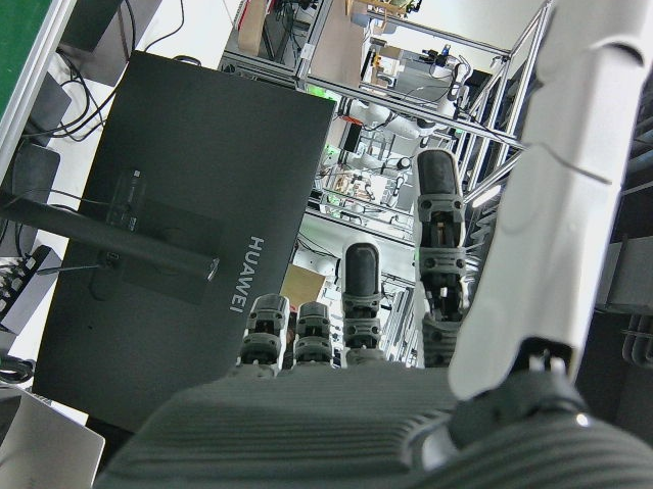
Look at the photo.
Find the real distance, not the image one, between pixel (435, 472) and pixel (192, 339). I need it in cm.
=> 62.5 centimetres
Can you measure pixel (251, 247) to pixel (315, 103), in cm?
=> 21.7 centimetres
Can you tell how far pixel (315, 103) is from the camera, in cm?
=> 65.5 centimetres
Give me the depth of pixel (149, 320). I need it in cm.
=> 65.7 centimetres
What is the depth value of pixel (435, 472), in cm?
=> 6.4 centimetres
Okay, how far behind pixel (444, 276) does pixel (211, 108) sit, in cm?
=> 49.7 centimetres
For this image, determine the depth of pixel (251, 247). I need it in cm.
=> 64.8 centimetres
